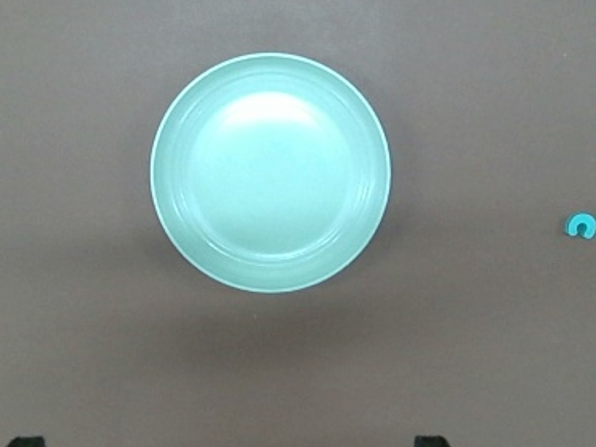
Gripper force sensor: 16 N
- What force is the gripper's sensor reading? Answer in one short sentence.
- The gripper force sensor reads 16 N.
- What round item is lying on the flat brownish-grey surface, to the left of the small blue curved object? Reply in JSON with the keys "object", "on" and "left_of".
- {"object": "plate", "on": "brownish-grey surface", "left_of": "small blue curved object"}
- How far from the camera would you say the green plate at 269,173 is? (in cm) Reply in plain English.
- That's 52.9 cm.
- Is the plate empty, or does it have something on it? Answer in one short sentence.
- The plate is empty.
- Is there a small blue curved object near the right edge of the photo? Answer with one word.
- Yes
